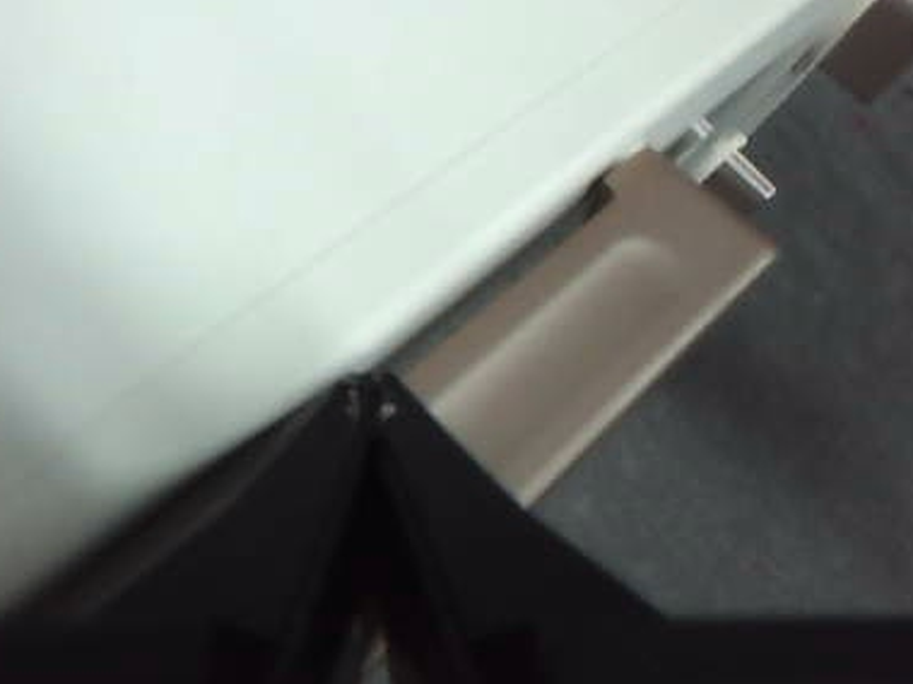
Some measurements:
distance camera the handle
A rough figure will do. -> Around 16cm
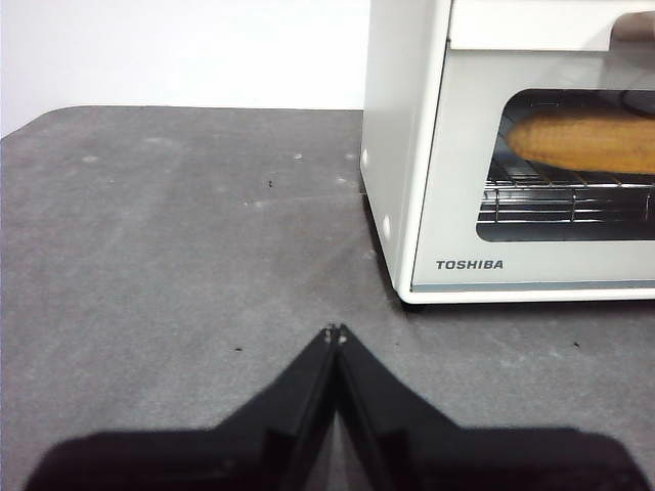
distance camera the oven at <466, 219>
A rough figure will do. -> Around 26cm
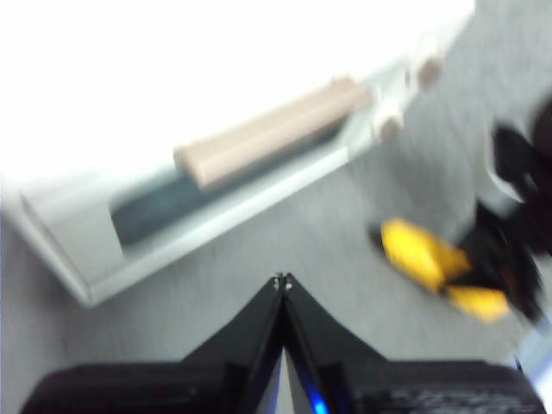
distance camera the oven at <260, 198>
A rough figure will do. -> Around 38cm
